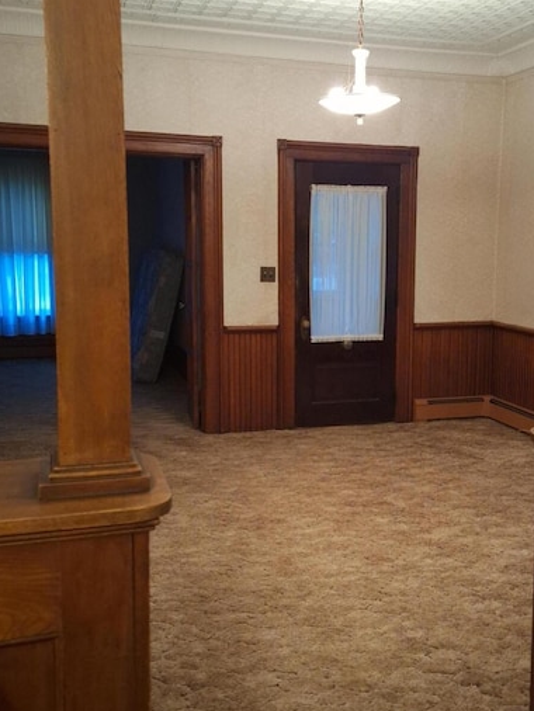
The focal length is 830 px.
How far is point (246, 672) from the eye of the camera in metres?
2.99

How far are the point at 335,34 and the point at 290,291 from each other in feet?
6.19

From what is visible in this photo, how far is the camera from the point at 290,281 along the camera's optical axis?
6.36 metres

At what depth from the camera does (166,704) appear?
281cm

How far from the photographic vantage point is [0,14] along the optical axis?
562 centimetres

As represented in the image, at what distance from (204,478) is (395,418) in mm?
2069

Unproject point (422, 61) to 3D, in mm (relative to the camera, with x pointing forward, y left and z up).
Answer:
(6365, -1200, 2272)

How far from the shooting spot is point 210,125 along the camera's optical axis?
20.1 ft

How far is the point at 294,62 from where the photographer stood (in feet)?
20.3

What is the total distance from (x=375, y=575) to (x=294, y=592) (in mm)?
404

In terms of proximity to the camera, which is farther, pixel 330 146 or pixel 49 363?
pixel 49 363

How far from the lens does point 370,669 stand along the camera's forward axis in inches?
117

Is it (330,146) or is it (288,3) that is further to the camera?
(330,146)

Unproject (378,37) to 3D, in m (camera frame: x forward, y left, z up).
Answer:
(6.02, -0.81, 2.31)

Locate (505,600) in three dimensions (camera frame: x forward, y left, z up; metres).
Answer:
(3.49, -1.02, -1.05)

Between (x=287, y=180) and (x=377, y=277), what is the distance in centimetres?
106

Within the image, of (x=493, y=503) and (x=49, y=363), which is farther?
(x=49, y=363)

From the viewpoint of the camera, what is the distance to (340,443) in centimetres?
607

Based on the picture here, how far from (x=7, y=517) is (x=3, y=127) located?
4899 mm

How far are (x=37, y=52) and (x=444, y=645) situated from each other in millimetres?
4695

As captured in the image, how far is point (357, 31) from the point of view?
5915 millimetres

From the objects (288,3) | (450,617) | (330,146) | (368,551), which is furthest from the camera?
(330,146)

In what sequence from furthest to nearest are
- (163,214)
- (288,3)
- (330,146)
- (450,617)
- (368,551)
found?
(163,214)
(330,146)
(288,3)
(368,551)
(450,617)
